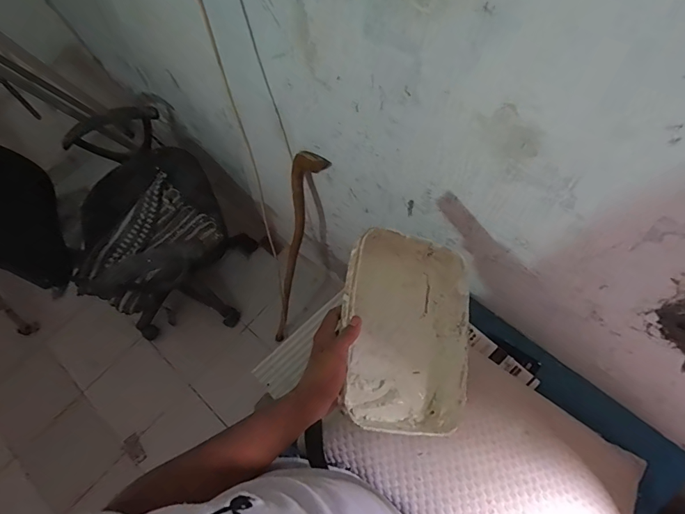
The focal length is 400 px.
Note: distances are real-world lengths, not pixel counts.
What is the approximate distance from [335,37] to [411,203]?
32.4 cm

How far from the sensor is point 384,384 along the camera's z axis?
0.561 meters

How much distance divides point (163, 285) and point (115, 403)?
64.0 cm

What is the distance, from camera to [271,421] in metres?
0.458

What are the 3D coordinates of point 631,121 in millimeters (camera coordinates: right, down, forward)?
(268, -126, 382)

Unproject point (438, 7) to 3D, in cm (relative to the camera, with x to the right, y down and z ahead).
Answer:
(10.1, -26.2, 42.6)

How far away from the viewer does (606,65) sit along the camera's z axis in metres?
0.360

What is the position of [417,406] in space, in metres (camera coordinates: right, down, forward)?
(0.108, 0.216, 0.587)

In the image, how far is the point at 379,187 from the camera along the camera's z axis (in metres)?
0.811

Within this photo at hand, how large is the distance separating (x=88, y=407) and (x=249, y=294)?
72.8 centimetres

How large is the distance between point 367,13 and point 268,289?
1.285 m

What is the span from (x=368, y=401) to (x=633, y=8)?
19.34 inches

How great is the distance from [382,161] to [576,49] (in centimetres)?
39.8

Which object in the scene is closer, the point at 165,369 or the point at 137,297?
the point at 137,297

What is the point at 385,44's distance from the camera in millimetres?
519

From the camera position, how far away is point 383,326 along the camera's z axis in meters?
0.586

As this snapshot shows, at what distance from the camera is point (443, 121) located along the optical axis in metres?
0.553

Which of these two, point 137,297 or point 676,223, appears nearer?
point 676,223

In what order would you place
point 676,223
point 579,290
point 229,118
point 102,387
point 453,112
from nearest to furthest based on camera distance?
1. point 676,223
2. point 453,112
3. point 579,290
4. point 229,118
5. point 102,387

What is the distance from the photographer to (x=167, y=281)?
124.4cm

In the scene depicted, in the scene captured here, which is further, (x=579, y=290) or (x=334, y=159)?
(x=334, y=159)

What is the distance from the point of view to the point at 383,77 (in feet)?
1.844

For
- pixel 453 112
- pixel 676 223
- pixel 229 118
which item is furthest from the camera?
pixel 229 118
